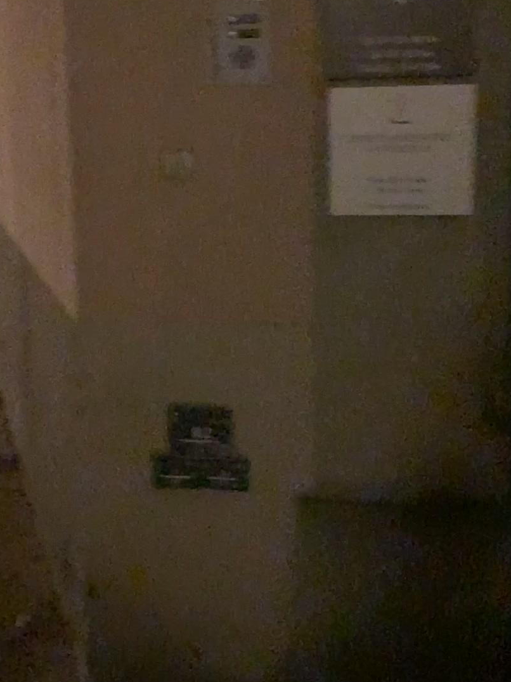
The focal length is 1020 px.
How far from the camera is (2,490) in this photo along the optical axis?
3.71 m

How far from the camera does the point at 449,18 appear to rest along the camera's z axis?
81.0 inches

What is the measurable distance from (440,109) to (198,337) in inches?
28.8

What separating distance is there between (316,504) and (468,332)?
511 millimetres

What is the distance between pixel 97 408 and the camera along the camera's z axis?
2.39 m

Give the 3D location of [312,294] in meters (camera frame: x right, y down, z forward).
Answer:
(0.12, -0.10, 2.24)

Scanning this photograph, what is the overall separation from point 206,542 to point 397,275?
0.77m

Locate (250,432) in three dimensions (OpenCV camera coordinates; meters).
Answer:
(-0.01, 0.21, 2.34)

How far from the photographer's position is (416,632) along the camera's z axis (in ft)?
7.66

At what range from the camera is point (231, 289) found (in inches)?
89.2

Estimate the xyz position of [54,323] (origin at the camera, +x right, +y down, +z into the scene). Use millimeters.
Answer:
(-466, -42, 2362)

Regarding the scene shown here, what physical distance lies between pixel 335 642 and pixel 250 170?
108 centimetres

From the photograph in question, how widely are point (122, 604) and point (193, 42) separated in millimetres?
1324

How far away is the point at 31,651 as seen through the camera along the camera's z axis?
8.83ft

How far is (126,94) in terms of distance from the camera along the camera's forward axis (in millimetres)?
2193

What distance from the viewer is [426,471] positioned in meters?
2.29

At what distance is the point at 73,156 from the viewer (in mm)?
2238
